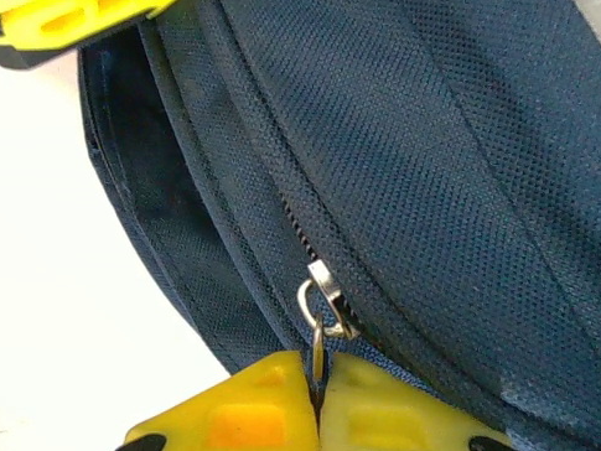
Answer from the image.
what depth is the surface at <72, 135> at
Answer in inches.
approximately 11.1 in
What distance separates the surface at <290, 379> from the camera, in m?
approximately 0.081 m
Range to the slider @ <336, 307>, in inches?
approximately 3.5 in
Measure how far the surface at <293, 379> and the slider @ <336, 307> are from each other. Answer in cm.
approximately 1.6 cm
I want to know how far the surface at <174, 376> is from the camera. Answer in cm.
approximately 24.8 cm
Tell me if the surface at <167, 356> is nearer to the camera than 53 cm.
yes
